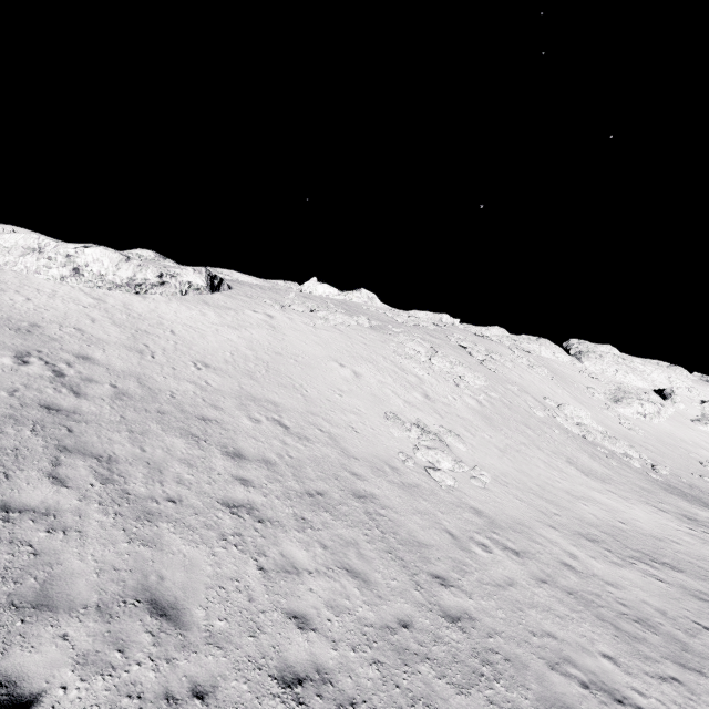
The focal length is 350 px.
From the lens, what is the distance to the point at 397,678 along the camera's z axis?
6.29 metres

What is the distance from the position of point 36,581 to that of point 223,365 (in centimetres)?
1208

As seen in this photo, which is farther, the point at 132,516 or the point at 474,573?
the point at 474,573

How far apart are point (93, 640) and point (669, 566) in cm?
1885

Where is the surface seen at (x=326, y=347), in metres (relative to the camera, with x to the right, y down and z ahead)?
(-1.92, -0.49, 24.12)

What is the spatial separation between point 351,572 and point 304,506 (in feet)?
7.48

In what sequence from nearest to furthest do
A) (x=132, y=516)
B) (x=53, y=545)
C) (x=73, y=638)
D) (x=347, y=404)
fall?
(x=73, y=638), (x=53, y=545), (x=132, y=516), (x=347, y=404)

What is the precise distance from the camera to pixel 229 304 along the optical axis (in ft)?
86.6

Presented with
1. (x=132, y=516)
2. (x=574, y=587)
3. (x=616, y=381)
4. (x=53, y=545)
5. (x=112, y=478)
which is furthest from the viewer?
(x=616, y=381)

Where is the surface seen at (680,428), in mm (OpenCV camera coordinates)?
(42622, 9624, 46312)

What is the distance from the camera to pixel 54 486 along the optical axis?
24.2 feet

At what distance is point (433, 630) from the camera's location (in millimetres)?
7543

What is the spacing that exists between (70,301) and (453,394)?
75.1ft

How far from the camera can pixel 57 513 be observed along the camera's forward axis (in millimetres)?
6812

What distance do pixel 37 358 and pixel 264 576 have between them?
1107 cm

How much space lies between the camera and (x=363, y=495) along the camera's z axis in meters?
11.5

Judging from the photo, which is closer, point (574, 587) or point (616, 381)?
point (574, 587)

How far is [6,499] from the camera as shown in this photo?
21.9 ft

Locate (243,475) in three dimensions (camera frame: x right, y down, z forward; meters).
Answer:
(-3.21, 3.50, 10.23)

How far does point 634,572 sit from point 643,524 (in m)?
5.76

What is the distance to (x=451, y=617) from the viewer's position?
806cm

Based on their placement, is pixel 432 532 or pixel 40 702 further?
pixel 432 532

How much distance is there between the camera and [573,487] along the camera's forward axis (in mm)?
18391
